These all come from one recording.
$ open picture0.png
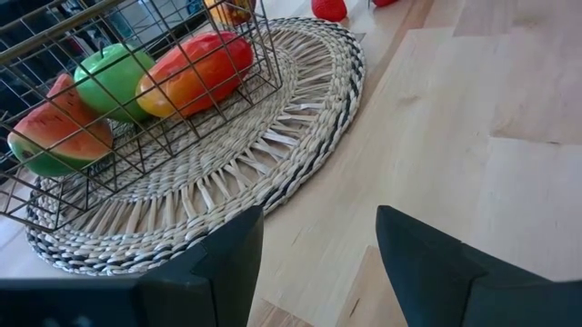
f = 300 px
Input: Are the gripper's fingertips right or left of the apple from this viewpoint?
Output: right
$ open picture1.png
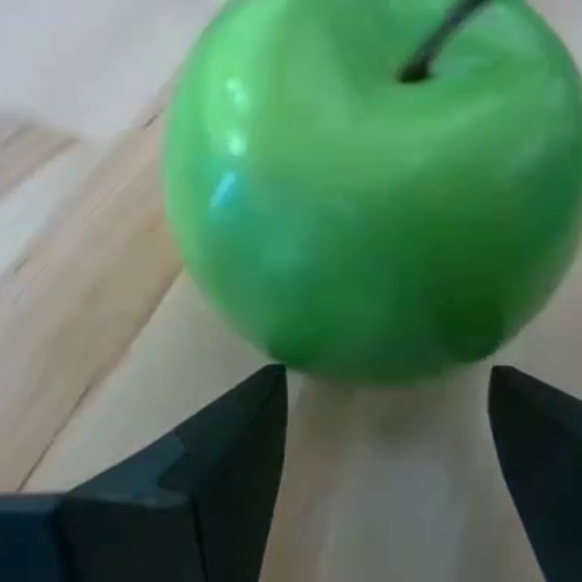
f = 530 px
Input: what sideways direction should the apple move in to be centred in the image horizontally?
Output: left
